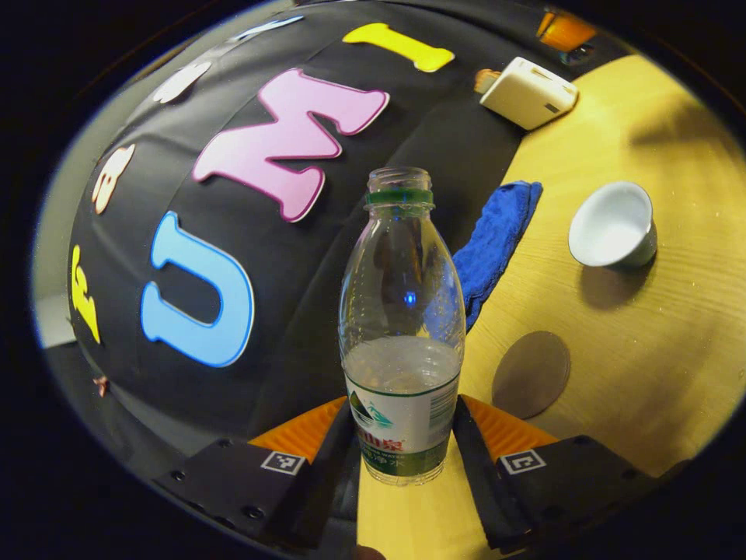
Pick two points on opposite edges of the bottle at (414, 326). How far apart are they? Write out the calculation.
True size ~ 5.1 cm
Edges: (339, 326), (464, 326)
Size in pixels = 464 - 339 = 125 px
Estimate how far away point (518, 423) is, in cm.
9.0
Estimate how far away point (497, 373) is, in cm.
21.7
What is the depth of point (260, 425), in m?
0.504
